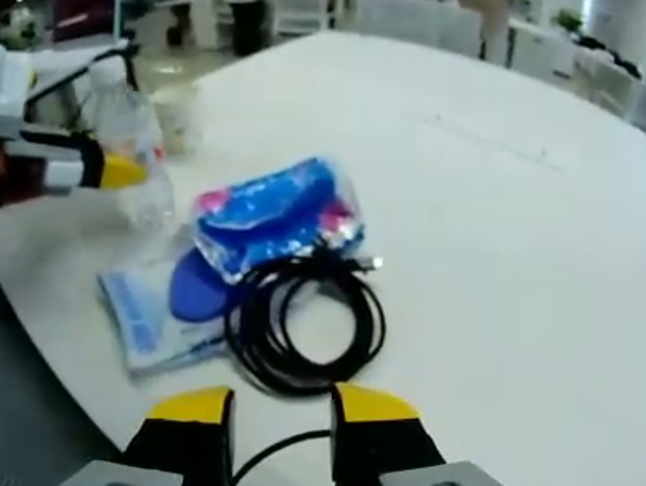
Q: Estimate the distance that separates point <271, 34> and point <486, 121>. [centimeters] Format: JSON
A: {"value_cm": 294.3}
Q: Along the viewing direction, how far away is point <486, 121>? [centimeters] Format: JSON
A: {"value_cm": 52.5}
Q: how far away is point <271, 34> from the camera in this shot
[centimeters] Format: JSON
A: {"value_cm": 276.4}
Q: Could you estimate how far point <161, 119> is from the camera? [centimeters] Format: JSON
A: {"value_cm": 37.6}
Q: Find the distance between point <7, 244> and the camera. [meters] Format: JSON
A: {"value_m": 0.286}
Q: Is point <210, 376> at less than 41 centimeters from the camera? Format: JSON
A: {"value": true}
